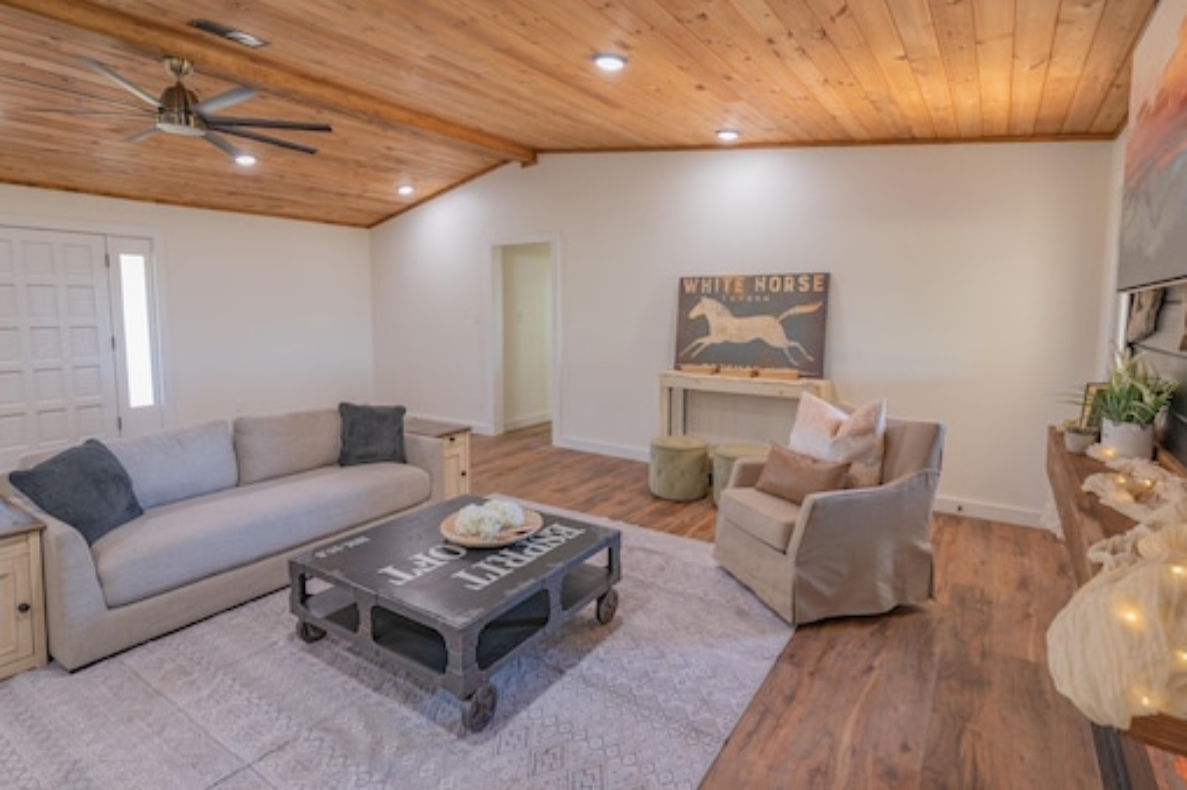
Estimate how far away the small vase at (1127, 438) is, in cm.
184.3
